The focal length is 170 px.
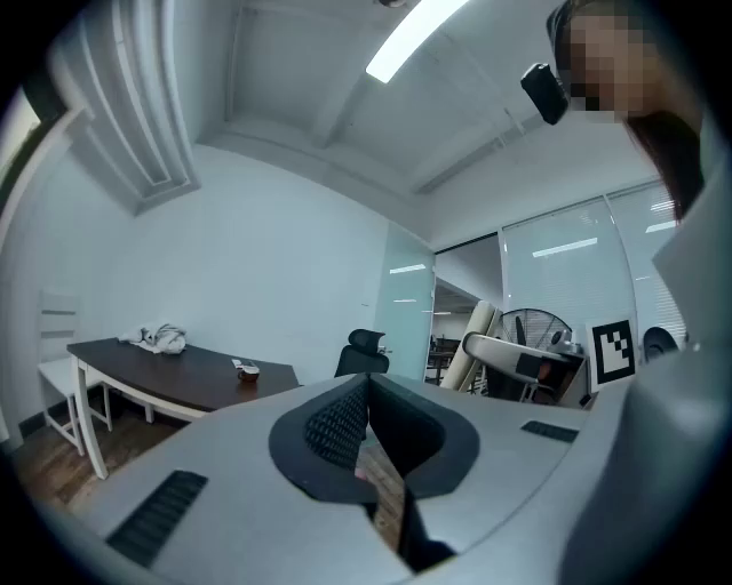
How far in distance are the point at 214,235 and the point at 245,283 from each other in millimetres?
553

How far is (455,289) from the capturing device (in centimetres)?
317.6

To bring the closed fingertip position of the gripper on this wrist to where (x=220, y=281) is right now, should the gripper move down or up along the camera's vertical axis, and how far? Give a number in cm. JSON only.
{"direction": "up", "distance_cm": 14.2}

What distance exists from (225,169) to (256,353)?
192.0cm

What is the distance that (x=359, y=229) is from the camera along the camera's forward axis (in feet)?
6.650

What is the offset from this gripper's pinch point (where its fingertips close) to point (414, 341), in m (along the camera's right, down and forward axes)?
(0.599, 0.597, 2.081)

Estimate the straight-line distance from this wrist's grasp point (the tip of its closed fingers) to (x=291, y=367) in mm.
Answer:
1542

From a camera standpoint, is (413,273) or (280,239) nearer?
(280,239)

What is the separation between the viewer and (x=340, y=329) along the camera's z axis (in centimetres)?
172.9

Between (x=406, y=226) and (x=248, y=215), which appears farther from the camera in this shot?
(x=406, y=226)

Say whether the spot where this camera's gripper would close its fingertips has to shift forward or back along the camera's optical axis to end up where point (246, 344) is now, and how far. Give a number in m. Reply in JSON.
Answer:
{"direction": "forward", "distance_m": 1.158}

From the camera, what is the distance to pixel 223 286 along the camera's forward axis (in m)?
1.234

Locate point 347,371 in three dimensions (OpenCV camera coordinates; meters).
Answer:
(-0.193, 0.722, 1.467)

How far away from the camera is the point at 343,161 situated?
7.329 feet

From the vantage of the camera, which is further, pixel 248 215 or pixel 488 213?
pixel 488 213

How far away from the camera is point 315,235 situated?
1.727m

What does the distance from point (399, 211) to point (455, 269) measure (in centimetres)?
155.3

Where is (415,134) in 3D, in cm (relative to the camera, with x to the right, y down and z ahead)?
(69.6, -233.6, 198.1)

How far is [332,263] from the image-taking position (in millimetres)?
1784

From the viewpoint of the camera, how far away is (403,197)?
2771mm

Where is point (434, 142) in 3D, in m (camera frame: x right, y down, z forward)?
(1.006, -2.309, 2.072)

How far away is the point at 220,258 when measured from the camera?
1.239 meters

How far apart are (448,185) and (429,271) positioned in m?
1.825

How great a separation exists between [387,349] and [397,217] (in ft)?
6.778

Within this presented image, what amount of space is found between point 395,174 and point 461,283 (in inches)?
96.89
